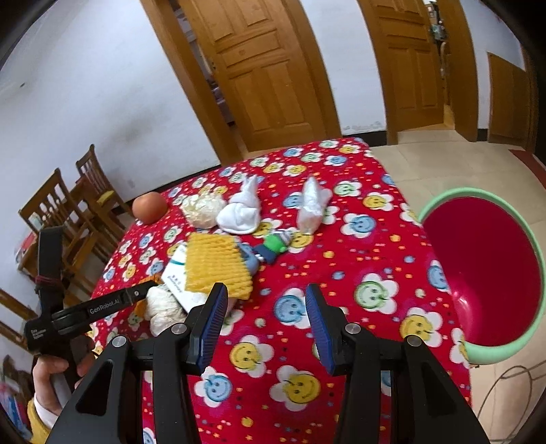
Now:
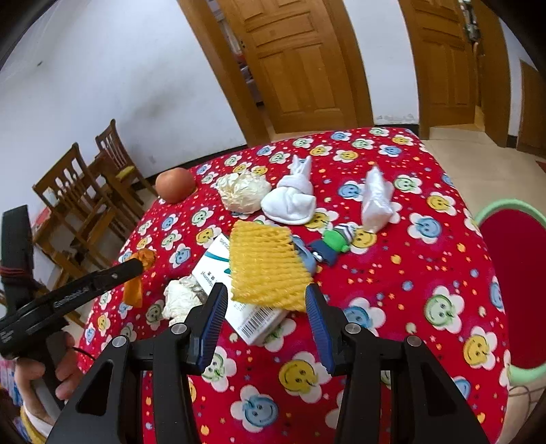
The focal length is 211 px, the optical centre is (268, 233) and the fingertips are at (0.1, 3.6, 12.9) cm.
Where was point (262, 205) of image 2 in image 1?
[217, 220]
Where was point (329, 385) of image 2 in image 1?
[272, 362]
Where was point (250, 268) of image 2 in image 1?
[198, 267]
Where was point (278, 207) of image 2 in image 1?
[229, 220]
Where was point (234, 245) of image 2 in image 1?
[188, 251]
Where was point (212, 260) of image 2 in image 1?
[176, 266]
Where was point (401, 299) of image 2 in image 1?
[333, 287]
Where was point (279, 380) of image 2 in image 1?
[230, 360]
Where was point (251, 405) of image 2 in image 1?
[210, 383]
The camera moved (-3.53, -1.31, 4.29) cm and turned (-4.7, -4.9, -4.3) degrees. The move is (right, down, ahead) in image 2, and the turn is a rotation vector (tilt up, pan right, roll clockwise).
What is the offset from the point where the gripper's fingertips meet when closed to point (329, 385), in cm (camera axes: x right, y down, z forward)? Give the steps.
In image 1: (272, 362)
Lens distortion: too large to triangulate
Estimated depth: about 11.7 cm
Right of the camera: about 4.4 cm
Down from the camera: about 10.8 cm
Offset = (right, down, depth) - fingertips = (4.4, 10.8, 11.7) - (0.1, 3.6, 12.9) = (4.3, 7.2, -1.2) cm
Between the fingers? no
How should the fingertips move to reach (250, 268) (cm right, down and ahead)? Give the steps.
In image 1: (198, 267)
Lens distortion: too large to triangulate
Estimated depth: about 13.9 cm
Right of the camera = (x - centre x) * depth / focal length = (250 - 268) * 13.9 / 211 = -1.2 cm
Down from the camera = (y - centre y) * depth / focal length = (268 - 233) * 13.9 / 211 = 2.3 cm
Offset = (right, down, depth) - fingertips = (-1.2, 2.3, 13.9) - (0.1, 3.6, 12.9) = (-1.3, -1.3, 1.0) cm
Between the fingers? maybe
